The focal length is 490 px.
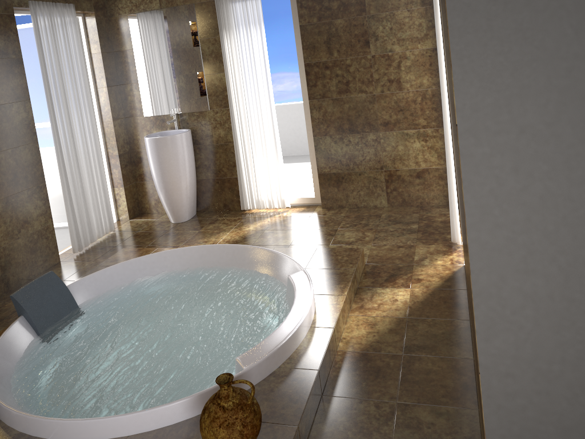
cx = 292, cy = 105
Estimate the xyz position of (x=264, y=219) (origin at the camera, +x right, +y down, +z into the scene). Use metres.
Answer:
(-0.26, 1.09, 4.71)

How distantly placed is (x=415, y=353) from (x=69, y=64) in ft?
12.3

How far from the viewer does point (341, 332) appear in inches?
105

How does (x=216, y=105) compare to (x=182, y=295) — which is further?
(x=216, y=105)

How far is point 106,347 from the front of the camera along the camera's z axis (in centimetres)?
270

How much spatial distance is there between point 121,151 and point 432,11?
342cm

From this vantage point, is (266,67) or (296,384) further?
(266,67)

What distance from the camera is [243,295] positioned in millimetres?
3097

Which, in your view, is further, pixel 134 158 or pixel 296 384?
pixel 134 158

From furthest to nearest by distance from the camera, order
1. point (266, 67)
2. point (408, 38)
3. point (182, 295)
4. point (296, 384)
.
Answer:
point (266, 67) → point (408, 38) → point (182, 295) → point (296, 384)

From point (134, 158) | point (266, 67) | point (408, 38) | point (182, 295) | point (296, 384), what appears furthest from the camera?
point (134, 158)

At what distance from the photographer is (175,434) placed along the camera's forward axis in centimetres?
194

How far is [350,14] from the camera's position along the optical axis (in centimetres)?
447

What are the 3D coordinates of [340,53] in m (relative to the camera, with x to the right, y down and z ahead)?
(0.44, -0.48, 4.55)

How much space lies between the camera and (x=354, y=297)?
120 inches

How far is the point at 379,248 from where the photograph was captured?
147 inches

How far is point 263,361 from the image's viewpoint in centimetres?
221

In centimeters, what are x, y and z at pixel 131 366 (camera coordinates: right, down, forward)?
(-81, 132, 250)

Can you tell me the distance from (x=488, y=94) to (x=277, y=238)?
12.3ft

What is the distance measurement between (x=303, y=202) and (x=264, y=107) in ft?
3.41

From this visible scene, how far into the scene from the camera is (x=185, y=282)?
3.38m

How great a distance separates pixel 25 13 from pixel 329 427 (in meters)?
4.03

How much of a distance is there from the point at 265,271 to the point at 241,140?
1.77 m
